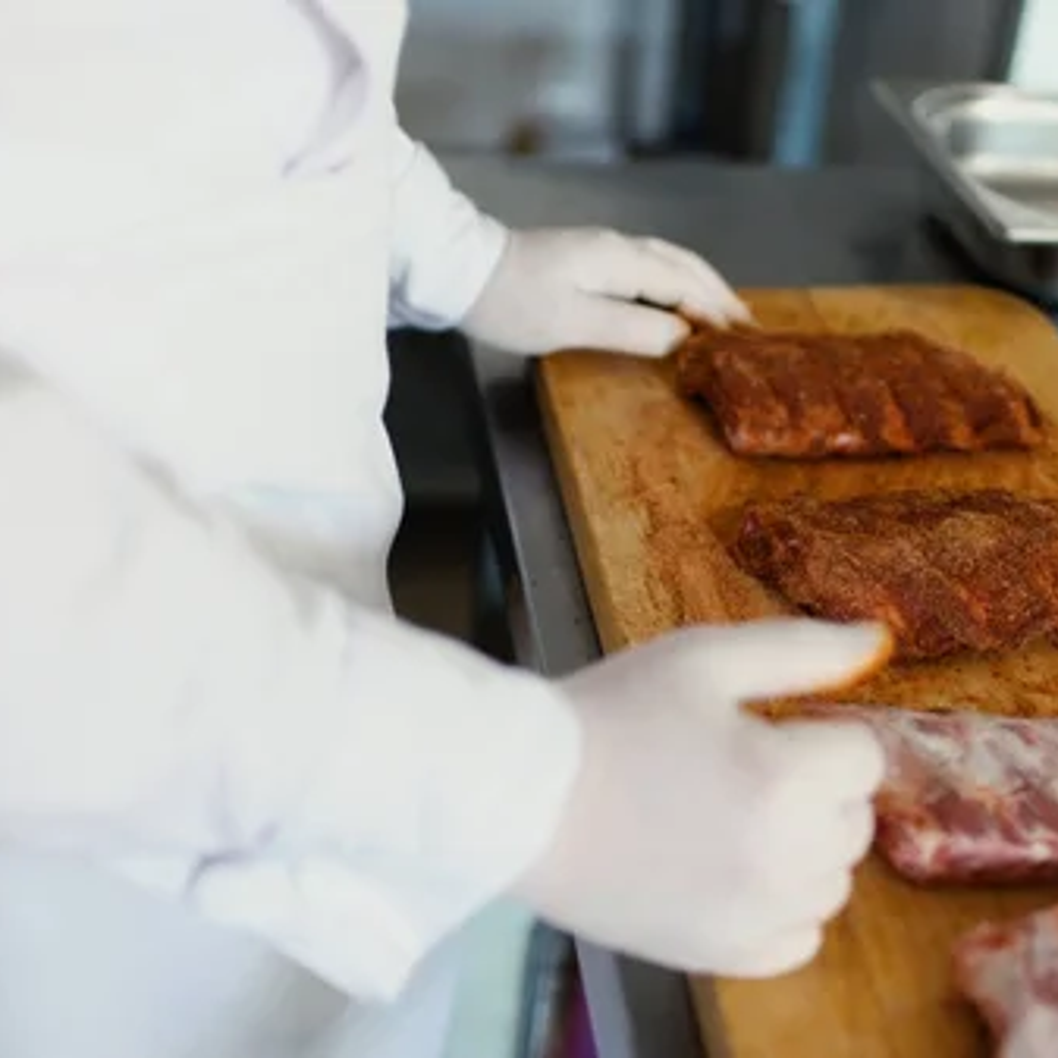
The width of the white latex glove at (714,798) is 4.5 in.
